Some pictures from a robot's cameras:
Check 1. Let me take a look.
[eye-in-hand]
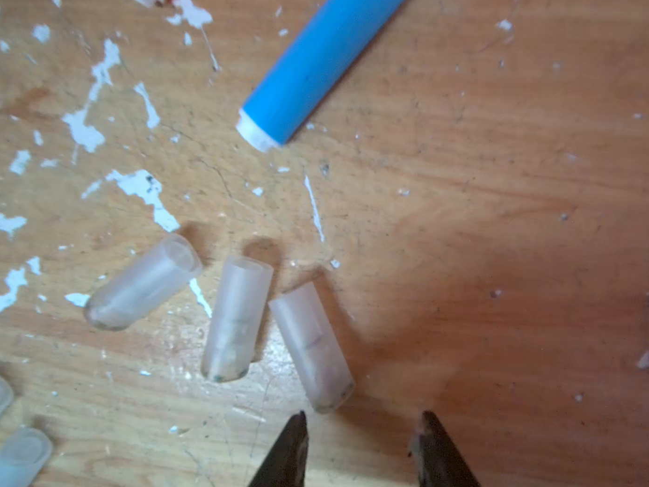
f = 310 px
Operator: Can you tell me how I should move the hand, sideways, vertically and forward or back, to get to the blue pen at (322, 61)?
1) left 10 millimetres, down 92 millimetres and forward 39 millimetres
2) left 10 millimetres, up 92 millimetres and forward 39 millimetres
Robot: 2) left 10 millimetres, up 92 millimetres and forward 39 millimetres
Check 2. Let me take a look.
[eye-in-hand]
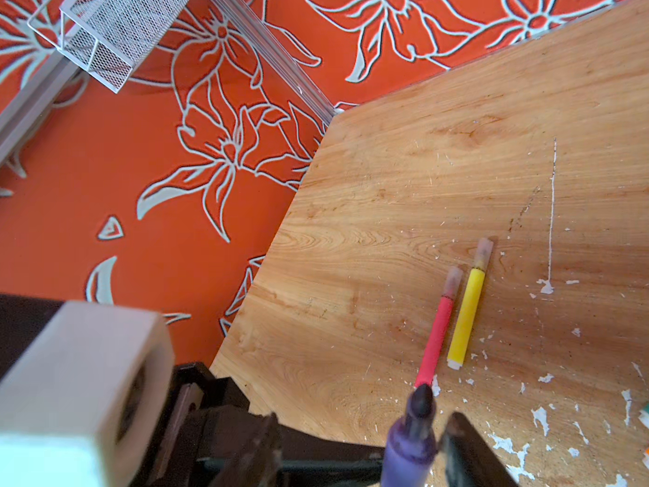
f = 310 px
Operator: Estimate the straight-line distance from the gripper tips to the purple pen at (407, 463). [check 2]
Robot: 19 millimetres
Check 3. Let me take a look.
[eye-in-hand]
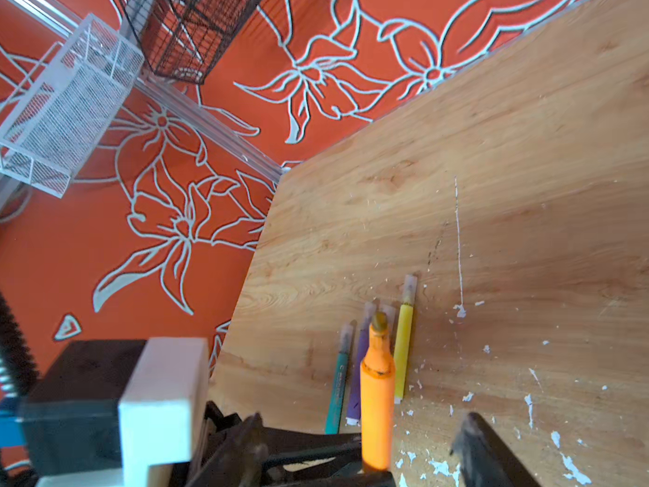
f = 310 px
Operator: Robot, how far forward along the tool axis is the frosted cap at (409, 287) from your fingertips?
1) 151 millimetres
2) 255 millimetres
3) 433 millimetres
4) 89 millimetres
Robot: 2) 255 millimetres
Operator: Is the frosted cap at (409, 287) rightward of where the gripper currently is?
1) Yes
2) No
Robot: 1) Yes
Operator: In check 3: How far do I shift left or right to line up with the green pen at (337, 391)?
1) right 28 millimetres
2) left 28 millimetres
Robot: 2) left 28 millimetres
